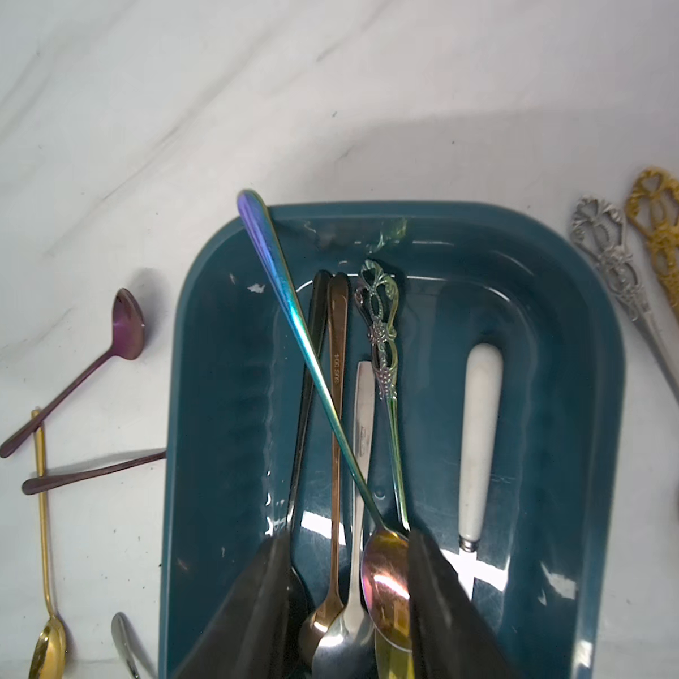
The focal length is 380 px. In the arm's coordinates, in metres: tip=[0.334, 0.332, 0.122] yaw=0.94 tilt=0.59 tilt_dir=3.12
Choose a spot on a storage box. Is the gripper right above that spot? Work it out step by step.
Storage box: pixel (218, 410)
Spot straight below the gripper: (421, 450)
Gap right in the image: about -0.093 m
Gap up in the image: about 0.019 m
Image right, in the arm's axes = (cos(yaw), sin(yaw)) = (cos(0.94), sin(0.94)) = (0.590, 0.808)
Image up, in the arm's axes = (-sin(yaw), cos(yaw)) = (-0.808, 0.590)
Move = gap right * image right + gap up * image up = -0.093 * (0.590, 0.808) + 0.019 * (-0.808, 0.590) = (-0.070, -0.064) m
Goal = tip + move = (0.334, 0.332) + (-0.070, -0.064) = (0.264, 0.268) m
Length of the move = sqrt((-0.070)^2 + (-0.064)^2) = 0.095 m
Lined up (within 0.02 m)? 0.095 >= 0.02, so no
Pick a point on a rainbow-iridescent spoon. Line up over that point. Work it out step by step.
Rainbow-iridescent spoon: pixel (309, 346)
Spot straight below the gripper: (421, 450)
Gap right in the image: about -0.038 m
Gap up in the image: about 0.048 m
Image right, in the arm's axes = (cos(yaw), sin(yaw)) = (cos(0.94), sin(0.94)) = (0.590, 0.808)
Image up, in the arm's axes = (-sin(yaw), cos(yaw)) = (-0.808, 0.590)
Move = gap right * image right + gap up * image up = -0.038 * (0.590, 0.808) + 0.048 * (-0.808, 0.590) = (-0.061, -0.002) m
Goal = tip + move = (0.334, 0.332) + (-0.061, -0.002) = (0.273, 0.330) m
Length of the move = sqrt((-0.061)^2 + (-0.002)^2) = 0.061 m
Lined up already (within 0.02 m)? 0.061 >= 0.02, so no
